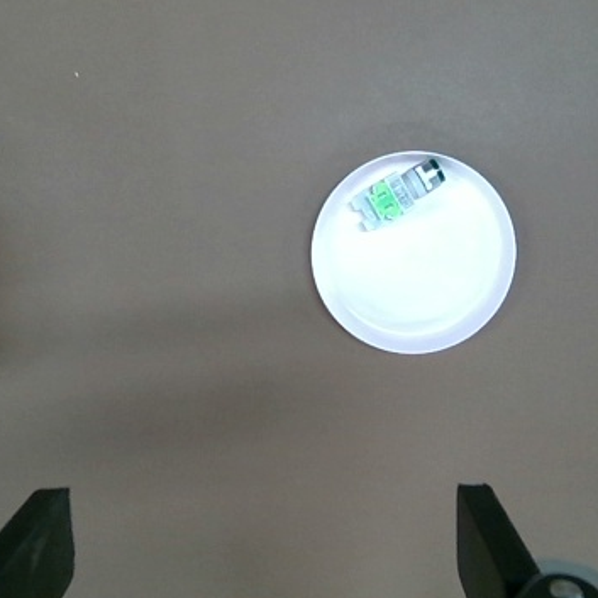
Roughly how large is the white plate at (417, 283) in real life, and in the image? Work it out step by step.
True span ≈ 18.5 cm
Edges: (341, 324), (485, 180)
Span in pixels = √((485 - 341)² + (324 - 180)²) = 204 px
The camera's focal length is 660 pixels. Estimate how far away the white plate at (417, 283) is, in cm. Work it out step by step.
Distance = focal length × true span / span in pixels = 660 × 18.5 / 204 = 59.9 cm
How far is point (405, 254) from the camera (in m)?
0.610
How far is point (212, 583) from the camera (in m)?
0.653
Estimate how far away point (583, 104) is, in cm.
59.0
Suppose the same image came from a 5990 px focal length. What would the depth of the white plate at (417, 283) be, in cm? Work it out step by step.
Distance = focal length × true span / span in pixels = 5990 × 18.5 / 204 = 543.2 cm
